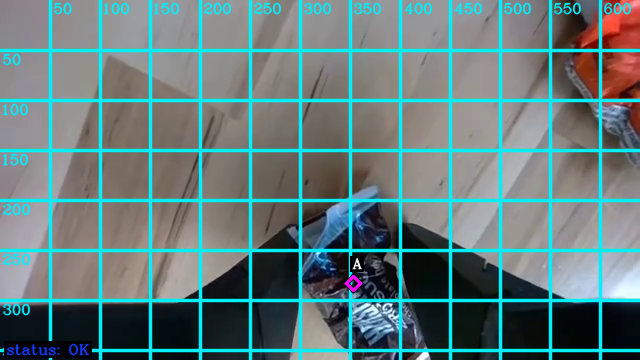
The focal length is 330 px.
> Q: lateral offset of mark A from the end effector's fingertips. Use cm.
left by 0.3 centimetres
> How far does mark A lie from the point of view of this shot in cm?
8.8 centimetres
